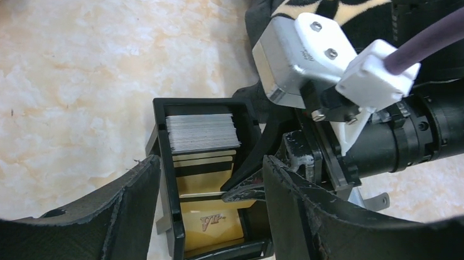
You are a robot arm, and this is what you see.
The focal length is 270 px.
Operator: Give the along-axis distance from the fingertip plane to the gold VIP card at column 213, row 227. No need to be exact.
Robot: 4cm in the pointing direction.
